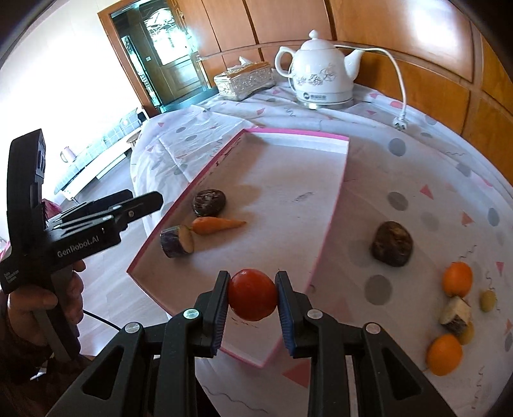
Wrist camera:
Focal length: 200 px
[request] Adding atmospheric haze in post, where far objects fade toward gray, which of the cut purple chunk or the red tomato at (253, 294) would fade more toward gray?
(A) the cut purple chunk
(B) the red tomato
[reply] A
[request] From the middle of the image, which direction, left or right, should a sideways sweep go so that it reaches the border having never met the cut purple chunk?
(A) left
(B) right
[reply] B
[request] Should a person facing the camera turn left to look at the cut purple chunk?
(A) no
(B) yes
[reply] A
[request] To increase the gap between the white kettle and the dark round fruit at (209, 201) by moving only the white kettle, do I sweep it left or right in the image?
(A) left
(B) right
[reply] B
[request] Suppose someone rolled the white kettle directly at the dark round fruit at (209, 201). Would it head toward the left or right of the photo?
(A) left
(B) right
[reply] A
